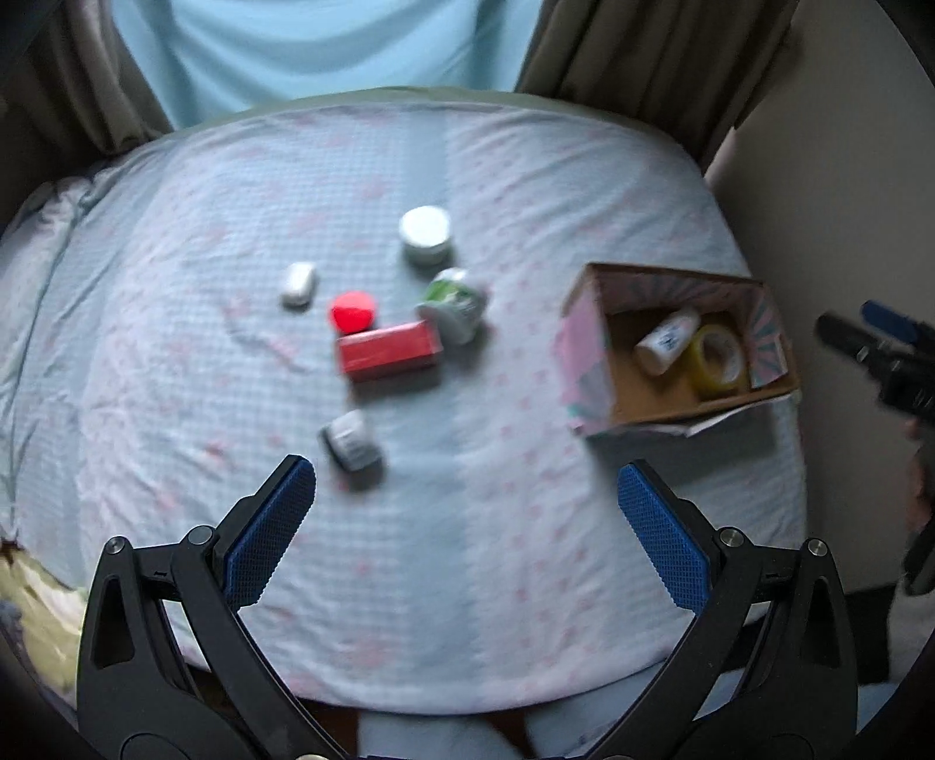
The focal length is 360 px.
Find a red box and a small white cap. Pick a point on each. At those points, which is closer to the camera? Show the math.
Red box: pixel (384, 352), depth ≈ 36.9 cm
Small white cap: pixel (426, 225), depth ≈ 43.1 cm
Depths: 36.9 < 43.1
Closer to the camera: red box
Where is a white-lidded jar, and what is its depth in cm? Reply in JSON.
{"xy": [657, 352], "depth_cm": 38.8}
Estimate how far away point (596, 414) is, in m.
0.349
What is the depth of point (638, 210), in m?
0.534
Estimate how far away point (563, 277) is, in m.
0.467
